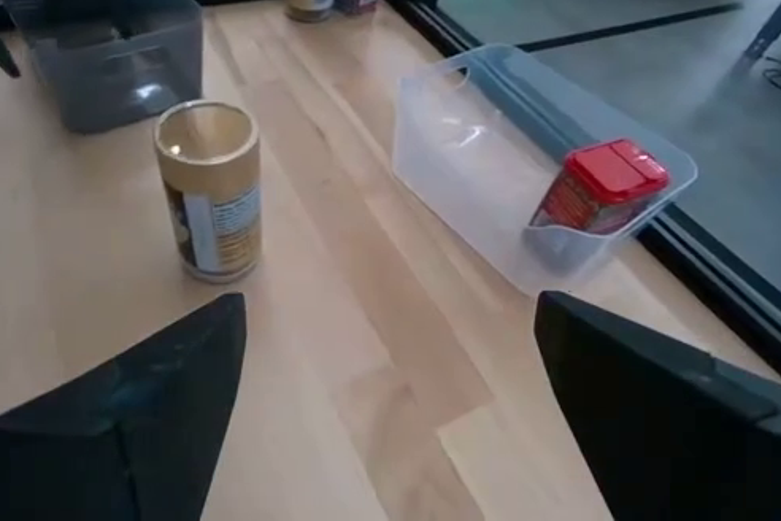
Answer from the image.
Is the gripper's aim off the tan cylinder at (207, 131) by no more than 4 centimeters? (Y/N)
N
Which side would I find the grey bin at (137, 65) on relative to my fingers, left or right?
left
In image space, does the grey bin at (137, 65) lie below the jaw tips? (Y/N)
N
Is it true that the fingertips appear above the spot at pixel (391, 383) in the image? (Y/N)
Y
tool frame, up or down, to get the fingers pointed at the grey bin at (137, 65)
up
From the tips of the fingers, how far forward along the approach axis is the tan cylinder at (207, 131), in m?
0.206 meters
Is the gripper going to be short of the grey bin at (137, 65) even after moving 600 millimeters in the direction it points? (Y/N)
N
